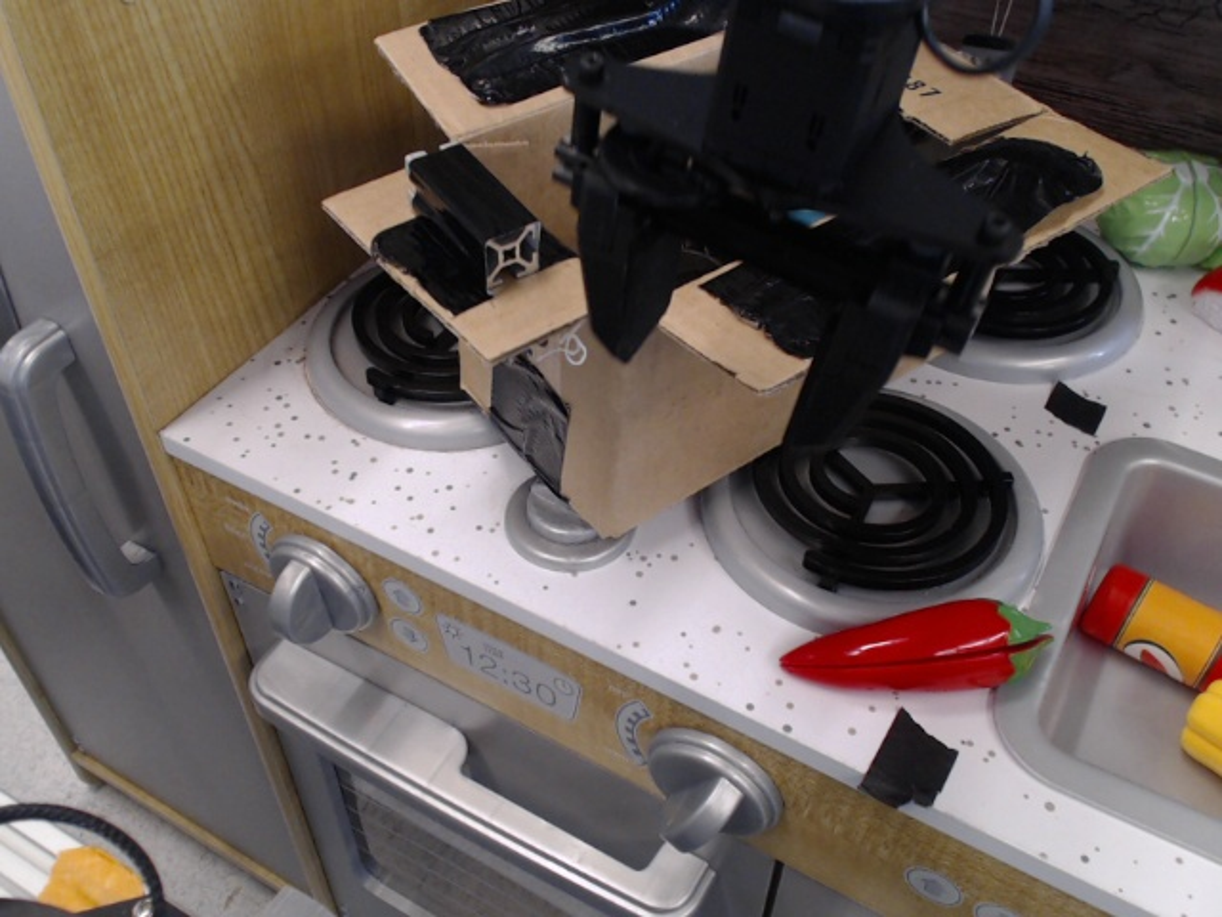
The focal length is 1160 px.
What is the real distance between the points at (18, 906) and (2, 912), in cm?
0.3
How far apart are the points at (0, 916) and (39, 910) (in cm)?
0.8
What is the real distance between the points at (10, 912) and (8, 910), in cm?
0.1
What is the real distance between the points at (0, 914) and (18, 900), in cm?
0.4
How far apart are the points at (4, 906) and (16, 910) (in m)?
0.003
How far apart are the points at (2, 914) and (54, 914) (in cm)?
1.1
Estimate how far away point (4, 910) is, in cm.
26.2
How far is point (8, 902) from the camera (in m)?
0.26
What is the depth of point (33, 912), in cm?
26.2
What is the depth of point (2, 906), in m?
0.26
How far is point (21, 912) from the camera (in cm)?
26.2
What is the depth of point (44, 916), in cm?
26.1
